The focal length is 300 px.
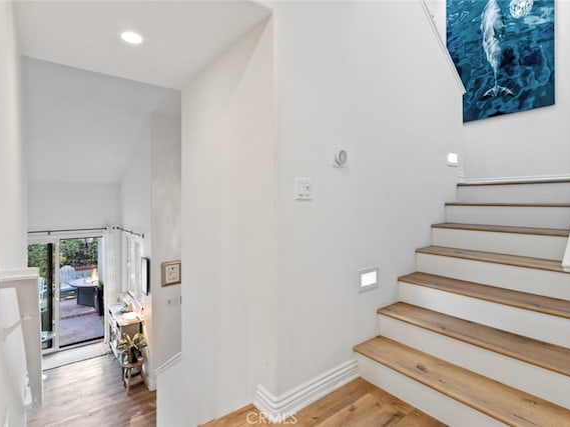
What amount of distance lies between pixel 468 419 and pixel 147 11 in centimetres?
246

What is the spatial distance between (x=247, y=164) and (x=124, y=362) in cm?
476

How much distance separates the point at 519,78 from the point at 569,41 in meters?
0.45

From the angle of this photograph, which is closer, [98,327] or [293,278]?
[293,278]

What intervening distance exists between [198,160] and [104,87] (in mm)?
2008

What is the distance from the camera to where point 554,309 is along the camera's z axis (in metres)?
1.59

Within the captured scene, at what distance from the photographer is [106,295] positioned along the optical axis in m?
6.18

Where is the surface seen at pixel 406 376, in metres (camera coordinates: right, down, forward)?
(0.64, 0.87, 1.64)

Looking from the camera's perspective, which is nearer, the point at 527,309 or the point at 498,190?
the point at 527,309

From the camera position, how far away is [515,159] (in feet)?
11.2

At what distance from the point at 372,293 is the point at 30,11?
7.95ft

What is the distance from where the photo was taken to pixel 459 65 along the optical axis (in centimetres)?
379

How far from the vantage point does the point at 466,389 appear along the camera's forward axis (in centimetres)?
147

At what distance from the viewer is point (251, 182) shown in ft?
5.69

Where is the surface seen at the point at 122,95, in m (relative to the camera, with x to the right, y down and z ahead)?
(-1.95, -1.42, 3.58)

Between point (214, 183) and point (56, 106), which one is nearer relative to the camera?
point (214, 183)

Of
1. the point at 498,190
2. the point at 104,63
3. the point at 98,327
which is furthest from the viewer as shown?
the point at 98,327

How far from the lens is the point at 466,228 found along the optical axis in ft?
7.95

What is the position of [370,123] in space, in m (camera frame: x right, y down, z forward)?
(0.56, -0.60, 2.02)

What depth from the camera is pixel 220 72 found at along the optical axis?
1.98m

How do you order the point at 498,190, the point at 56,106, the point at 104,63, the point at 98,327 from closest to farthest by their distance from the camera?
the point at 104,63, the point at 498,190, the point at 56,106, the point at 98,327

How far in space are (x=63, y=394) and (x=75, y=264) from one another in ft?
9.08

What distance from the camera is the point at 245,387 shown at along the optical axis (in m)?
1.78
